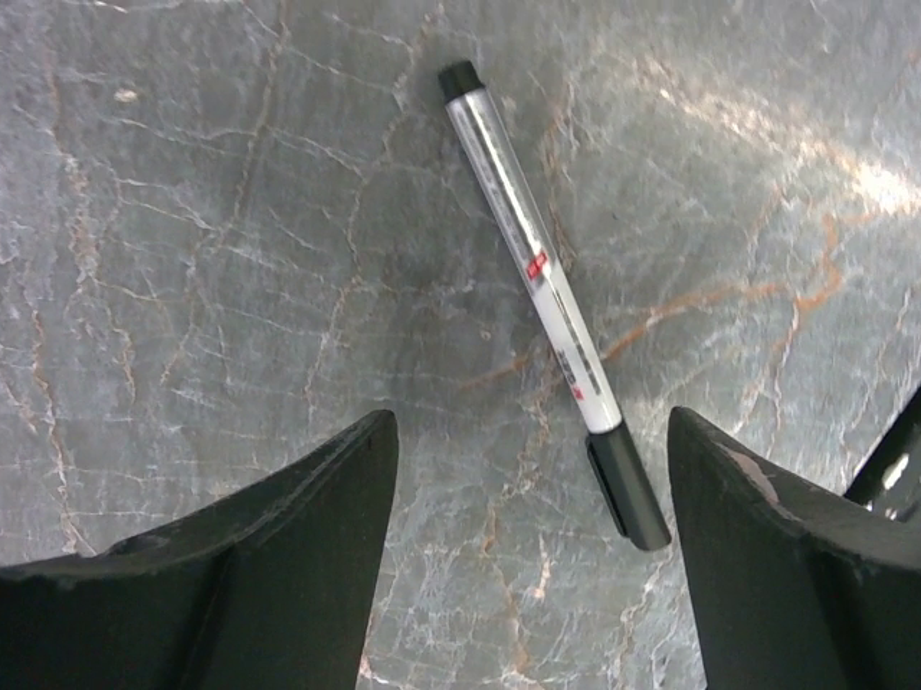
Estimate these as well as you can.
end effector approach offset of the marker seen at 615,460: 0.6 cm
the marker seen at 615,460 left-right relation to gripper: Right
